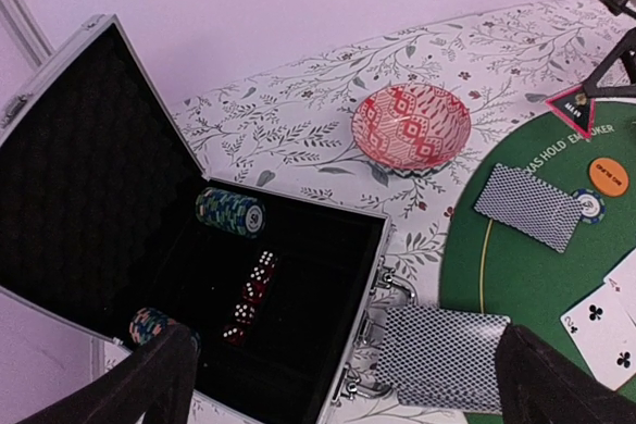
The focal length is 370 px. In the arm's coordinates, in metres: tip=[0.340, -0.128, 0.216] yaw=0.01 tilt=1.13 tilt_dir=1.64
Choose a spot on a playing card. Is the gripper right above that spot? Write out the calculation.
Playing card: at (614, 350)
Going straight down, the gripper lands at: (383, 393)
Gap right in the image: about 0.200 m
Gap up in the image: about 0.002 m
Image right, in the arm's axes = (cos(yaw), sin(yaw)) = (cos(0.01), sin(0.01)) = (1.000, 0.010)
Image up, in the arm's axes = (-sin(yaw), cos(yaw)) = (-0.010, 1.000)
Move = gap right * image right + gap up * image up = 0.200 * (1.000, 0.010) + 0.002 * (-0.010, 1.000) = (0.200, 0.004) m
New position = tip + move = (0.340, -0.128) + (0.200, 0.004) = (0.540, -0.124) m
Length of the move = sqrt(0.200^2 + 0.004^2) = 0.200 m
Lined up (within 0.02 m)? 0.200 >= 0.02, so no
